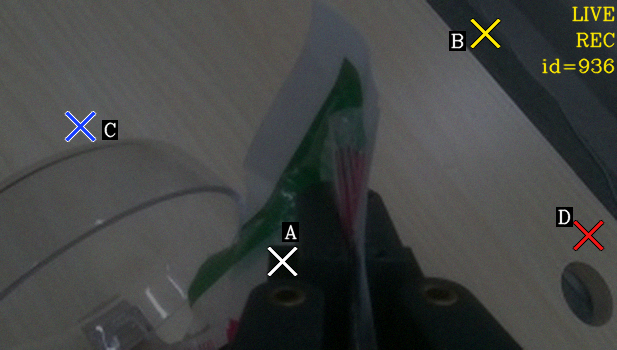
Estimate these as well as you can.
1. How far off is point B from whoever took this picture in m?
1.477 metres.
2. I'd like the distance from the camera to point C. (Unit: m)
0.267 metres.
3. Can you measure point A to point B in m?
1.564 metres.
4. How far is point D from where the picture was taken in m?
0.385 metres.
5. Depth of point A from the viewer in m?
0.088 metres.
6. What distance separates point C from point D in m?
0.389 metres.
